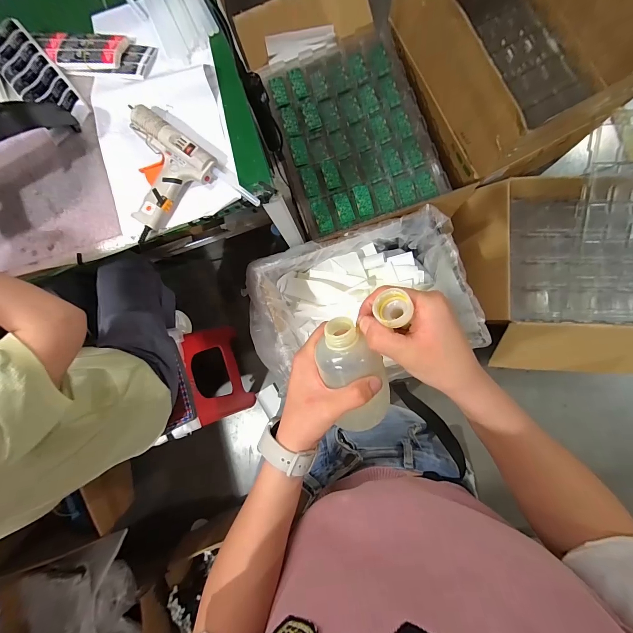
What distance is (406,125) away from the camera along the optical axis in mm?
1003

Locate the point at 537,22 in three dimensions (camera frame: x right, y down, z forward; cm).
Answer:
(76.3, -101.8, 107.2)

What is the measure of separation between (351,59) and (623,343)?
1346 mm

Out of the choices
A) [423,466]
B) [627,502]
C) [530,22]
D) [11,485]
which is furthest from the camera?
[627,502]

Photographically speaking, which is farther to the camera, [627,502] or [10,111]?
[627,502]

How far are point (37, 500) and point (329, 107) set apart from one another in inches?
48.57

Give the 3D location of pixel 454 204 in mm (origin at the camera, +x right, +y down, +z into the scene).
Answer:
(400, -326, 901)

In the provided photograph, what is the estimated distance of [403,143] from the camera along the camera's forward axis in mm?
1001

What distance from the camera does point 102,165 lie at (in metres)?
0.545

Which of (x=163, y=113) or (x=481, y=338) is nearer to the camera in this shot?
(x=163, y=113)

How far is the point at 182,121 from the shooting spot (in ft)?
1.828

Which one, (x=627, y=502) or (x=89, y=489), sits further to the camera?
(x=627, y=502)

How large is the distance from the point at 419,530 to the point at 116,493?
120.3cm

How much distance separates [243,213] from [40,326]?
3.118 feet

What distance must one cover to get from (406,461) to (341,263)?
707 millimetres

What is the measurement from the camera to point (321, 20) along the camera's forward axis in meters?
1.061

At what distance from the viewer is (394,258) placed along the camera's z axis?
98.7 cm

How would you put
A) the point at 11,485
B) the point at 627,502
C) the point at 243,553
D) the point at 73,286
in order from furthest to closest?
the point at 627,502 → the point at 73,286 → the point at 11,485 → the point at 243,553

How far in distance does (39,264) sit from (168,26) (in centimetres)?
48.9

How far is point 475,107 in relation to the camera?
0.916 m

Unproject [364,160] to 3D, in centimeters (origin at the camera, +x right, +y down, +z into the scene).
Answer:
(15.6, -50.9, 101.2)

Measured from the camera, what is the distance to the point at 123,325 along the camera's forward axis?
0.737m

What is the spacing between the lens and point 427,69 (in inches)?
41.78
